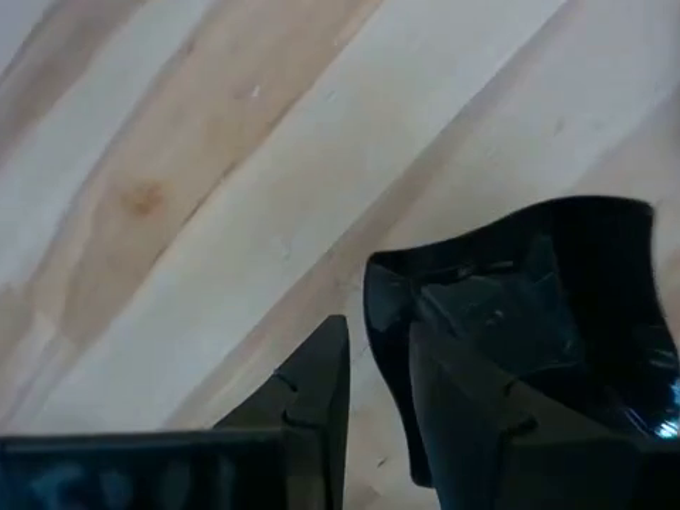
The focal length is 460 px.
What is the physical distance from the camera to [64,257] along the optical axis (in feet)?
0.60

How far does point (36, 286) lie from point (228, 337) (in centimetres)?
8.2

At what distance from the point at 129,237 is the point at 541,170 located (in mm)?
155

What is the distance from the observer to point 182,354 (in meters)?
0.19

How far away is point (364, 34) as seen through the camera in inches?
6.05

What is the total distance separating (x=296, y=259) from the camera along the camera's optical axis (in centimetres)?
17.4

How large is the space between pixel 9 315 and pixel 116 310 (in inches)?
1.89

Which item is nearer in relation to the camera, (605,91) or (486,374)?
(486,374)

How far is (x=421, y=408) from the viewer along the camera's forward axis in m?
0.09

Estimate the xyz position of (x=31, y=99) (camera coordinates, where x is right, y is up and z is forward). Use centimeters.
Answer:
(-11.3, 5.7, 16.8)

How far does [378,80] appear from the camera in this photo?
0.514 feet

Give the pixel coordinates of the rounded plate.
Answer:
(564, 312)

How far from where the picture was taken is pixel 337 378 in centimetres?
7.5

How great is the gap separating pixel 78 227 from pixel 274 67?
9.8cm

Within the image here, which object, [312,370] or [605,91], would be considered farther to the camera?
[605,91]

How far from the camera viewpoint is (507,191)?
0.533ft

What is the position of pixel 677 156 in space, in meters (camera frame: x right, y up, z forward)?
(0.115, 0.034, 0.155)
